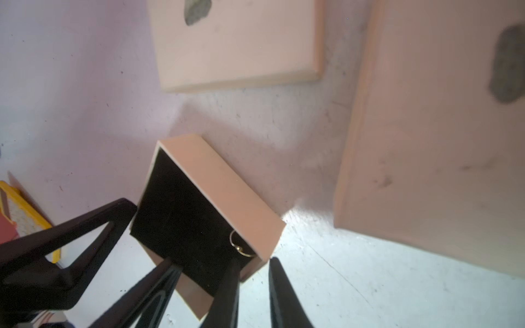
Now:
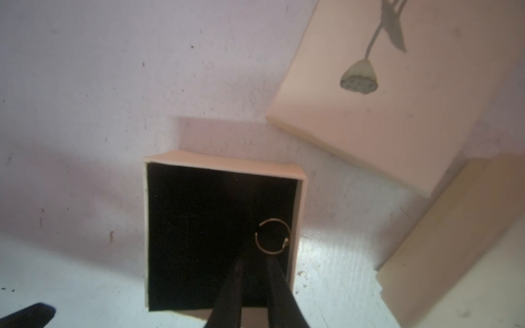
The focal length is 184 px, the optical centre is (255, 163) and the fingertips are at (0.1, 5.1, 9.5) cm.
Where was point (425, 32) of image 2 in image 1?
out of view
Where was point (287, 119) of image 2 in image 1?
[172, 83]
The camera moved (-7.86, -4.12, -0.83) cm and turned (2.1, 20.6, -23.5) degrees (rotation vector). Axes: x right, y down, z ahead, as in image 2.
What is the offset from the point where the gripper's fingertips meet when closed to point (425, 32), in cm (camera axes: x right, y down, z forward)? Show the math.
Match in image 1: out of view, so can't triangulate
Depth by eye ≈ 8.4 cm
Right of the camera ≈ 7.8 cm
Down from the camera ≈ -5.6 cm
Offset = (right, down, depth) − fingertips = (7.8, -5.6, 8.4) − (0.1, 5.1, 9.5) = (7.7, -10.7, -1.1) cm
Between the fingers? no
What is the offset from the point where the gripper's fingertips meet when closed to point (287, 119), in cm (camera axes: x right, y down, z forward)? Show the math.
Match in image 1: (172, 83)
Lens distortion: small
Corrected for the turn = (172, 83) rotated by (-2.1, -20.6, 23.5) degrees = (129, 27)
Shift in x = 129 − 287 = -158 px
Pixels from centre = 129 − 255 = -126 px
Depth = (focal length × move right − pixels from centre × move ahead) ÷ shift = (184 × (-7.86) − (-126) × (-0.83)) ÷ (-158) = (-1446.24 − 104.58) ÷ (-158) = -1550.82 ÷ (-158) = 9.8 cm
Right of the camera ≈ 1.7 cm
Down from the camera ≈ -2.2 cm
Offset = (right, down, depth) − fingertips = (1.7, -2.2, 9.8) − (0.1, 5.1, 9.5) = (1.6, -7.3, 0.3) cm
Between the fingers? no
